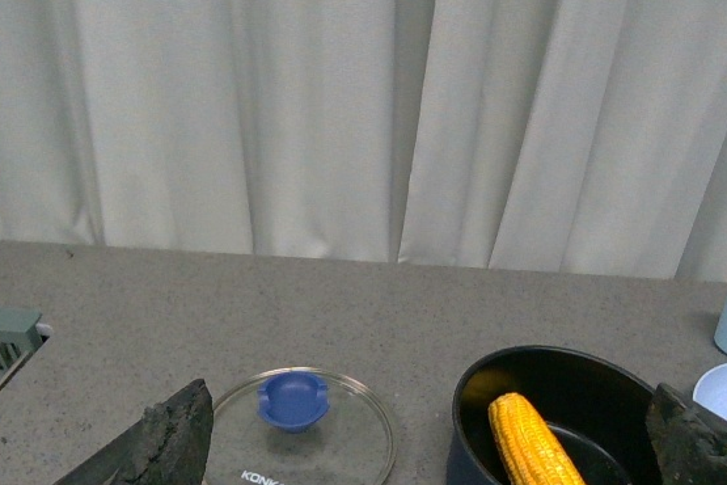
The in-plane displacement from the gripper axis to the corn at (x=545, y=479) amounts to 10.5 cm to the right and 21.5 cm down.
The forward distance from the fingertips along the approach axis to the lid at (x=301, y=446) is 24.5 cm.
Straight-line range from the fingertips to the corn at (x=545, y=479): 29.4 cm.
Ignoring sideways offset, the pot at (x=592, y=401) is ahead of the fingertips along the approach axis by 25.8 cm.
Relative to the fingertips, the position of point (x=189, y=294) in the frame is higher.
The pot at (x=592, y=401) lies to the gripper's right.
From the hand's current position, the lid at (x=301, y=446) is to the left.
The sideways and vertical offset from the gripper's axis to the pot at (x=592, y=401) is 17.0 cm to the right and 22.2 cm down.
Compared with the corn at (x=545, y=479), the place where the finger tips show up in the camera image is higher.
